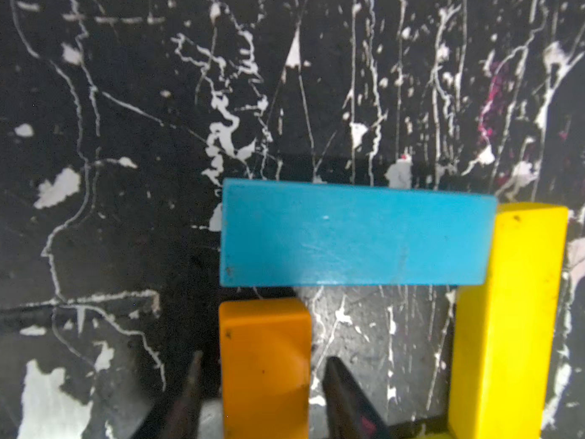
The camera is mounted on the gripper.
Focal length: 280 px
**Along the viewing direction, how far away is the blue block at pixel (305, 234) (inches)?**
3.2in

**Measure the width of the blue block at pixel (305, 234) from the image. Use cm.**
2.8cm

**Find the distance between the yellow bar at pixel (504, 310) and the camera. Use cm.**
9.6cm

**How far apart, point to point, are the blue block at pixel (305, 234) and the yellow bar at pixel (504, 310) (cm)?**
7.6cm

